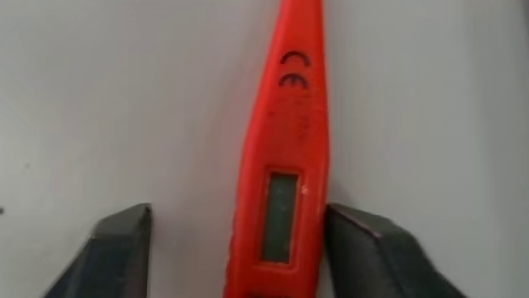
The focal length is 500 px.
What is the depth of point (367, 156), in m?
0.10
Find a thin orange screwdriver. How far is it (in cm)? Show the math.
Pixel: (280, 209)
Endpoints: (239, 176), (327, 185)
Span in the image = √((327 - 239)² + (185 - 176)²) = 88 px
True span ≈ 1.6 cm
Distance from the camera = focal length × true span / span in the image = 500 × 1.6 / 88 = 9.1 cm
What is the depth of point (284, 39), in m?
0.09
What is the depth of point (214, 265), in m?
0.10
